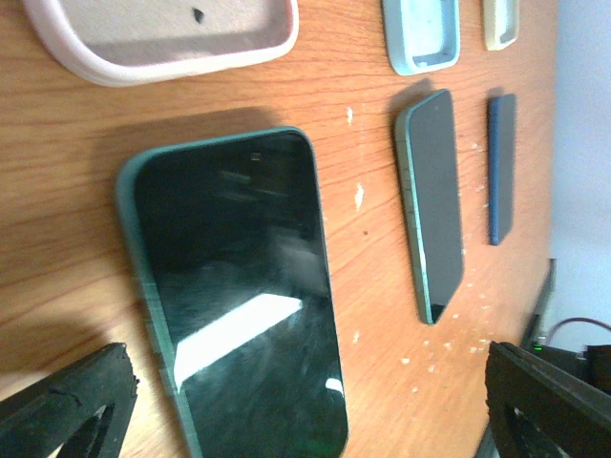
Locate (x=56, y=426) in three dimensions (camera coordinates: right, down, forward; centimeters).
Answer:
(-4.5, 3.6, 6.7)

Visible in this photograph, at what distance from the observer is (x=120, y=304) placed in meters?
0.097

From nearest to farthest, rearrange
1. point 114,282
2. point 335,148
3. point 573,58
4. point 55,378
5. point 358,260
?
point 55,378
point 114,282
point 335,148
point 358,260
point 573,58

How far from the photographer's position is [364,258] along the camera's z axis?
0.627 ft

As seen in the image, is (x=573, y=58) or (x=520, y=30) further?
(x=573, y=58)

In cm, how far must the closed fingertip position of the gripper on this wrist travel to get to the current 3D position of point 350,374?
10.4

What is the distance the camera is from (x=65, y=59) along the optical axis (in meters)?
0.080

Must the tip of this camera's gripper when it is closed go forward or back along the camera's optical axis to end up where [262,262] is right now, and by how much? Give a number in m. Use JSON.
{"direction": "forward", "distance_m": 0.027}

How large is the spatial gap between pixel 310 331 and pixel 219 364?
4.4 cm

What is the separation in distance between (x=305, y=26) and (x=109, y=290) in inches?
4.69

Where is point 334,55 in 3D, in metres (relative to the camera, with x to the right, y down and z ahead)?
(0.014, -0.075, 0.161)

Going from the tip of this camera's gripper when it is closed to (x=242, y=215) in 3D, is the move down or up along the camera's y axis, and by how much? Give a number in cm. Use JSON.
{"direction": "up", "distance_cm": 3.9}

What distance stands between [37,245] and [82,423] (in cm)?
3.9

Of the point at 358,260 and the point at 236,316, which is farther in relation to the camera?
the point at 358,260

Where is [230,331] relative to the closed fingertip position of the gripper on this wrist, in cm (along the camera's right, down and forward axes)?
(-2.3, -0.4, 1.9)

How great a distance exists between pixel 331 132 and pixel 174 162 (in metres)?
0.085

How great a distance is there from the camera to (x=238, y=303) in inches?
4.54

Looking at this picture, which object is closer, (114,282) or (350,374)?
(114,282)

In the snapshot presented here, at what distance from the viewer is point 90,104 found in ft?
0.290

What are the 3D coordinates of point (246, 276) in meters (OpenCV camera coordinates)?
(-0.017, 0.014, 0.117)

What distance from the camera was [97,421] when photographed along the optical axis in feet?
0.270

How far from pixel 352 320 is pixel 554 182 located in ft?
2.435

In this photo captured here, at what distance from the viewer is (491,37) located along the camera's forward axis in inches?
12.53

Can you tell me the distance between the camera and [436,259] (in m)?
0.246

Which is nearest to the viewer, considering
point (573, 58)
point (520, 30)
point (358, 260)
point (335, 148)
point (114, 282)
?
point (114, 282)

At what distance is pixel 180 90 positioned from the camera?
106 millimetres

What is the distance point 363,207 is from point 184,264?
109mm
